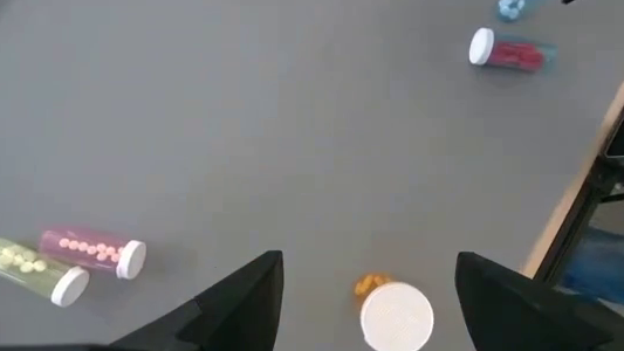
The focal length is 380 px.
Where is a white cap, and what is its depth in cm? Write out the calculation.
Location: (397, 319)
Endpoints: (361, 319), (433, 319)
Size in pixels = 433 - 361 = 72 px
Real size ≈ 4.5 cm
Distance = focal length × real size / size in pixels = 380 × 4.5 / 72 = 23.8 cm
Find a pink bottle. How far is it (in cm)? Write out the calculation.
Location: (88, 248)
Endpoints: (41, 237), (143, 263)
Size in pixels = √((143 - 41)² + (263 - 237)²) = 105 px
Real size ≈ 7.7 cm
Distance = focal length × real size / size in pixels = 380 × 7.7 / 105 = 27.9 cm
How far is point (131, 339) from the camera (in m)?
0.060
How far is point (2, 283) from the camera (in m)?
0.267
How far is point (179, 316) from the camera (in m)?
0.067
